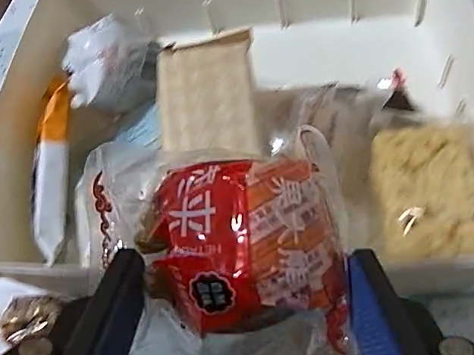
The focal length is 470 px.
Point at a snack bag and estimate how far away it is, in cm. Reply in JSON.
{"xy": [249, 233], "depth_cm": 10.2}
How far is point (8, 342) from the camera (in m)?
0.26
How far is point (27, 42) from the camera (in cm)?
32.0
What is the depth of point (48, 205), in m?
0.28
